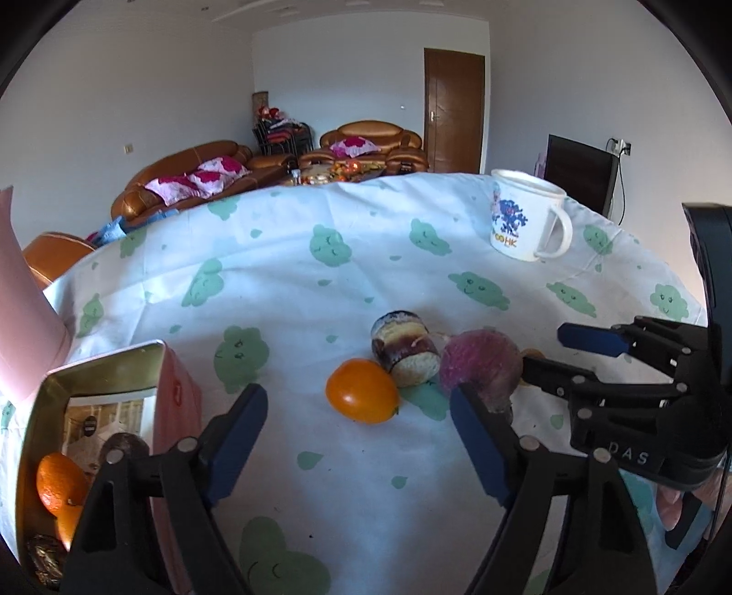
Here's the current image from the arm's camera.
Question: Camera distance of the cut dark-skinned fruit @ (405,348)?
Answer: 15.7 centimeters

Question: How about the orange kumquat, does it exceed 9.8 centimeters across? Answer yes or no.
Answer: no

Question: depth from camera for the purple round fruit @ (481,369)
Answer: 13.0 centimeters

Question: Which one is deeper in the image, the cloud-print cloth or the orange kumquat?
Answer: the cloud-print cloth

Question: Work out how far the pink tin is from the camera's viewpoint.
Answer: 13.4 centimeters

